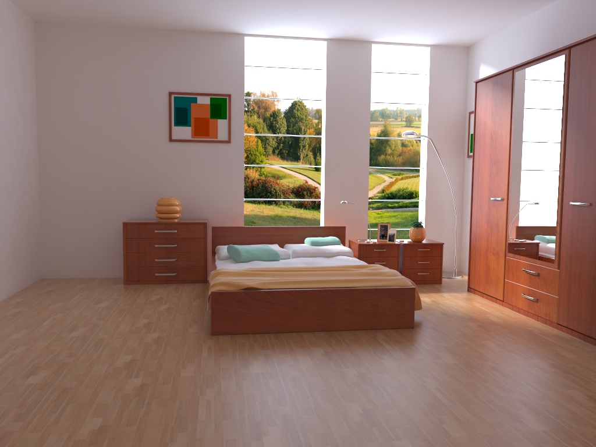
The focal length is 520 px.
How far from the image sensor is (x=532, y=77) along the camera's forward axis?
395cm

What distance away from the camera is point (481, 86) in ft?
15.5

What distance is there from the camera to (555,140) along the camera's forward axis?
369cm

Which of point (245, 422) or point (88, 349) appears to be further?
point (88, 349)

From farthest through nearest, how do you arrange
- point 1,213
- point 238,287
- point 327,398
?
point 1,213 → point 238,287 → point 327,398

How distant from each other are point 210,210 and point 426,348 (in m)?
3.06

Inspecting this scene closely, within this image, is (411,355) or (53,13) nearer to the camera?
(411,355)

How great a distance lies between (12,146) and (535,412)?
4.52 metres

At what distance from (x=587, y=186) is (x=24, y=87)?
4.83 meters

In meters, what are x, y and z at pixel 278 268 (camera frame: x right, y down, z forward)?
(-0.16, 0.36, 4.12)

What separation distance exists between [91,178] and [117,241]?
70cm

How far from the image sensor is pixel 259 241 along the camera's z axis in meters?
5.43

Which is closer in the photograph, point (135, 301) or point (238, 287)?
point (238, 287)

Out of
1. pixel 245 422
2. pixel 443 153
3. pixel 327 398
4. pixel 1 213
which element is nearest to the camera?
pixel 245 422

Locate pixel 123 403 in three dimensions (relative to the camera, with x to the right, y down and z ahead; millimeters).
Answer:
(-806, 828, 2379)

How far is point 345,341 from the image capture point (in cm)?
335

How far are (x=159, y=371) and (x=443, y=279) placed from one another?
3.66 meters

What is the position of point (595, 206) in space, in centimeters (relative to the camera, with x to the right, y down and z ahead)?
(191, -11, 331)

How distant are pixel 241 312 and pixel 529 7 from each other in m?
3.65

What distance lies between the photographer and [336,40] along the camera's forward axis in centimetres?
564

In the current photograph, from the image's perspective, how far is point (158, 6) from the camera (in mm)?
4657

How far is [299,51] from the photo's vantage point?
7656mm

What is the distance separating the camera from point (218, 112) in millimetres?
5498
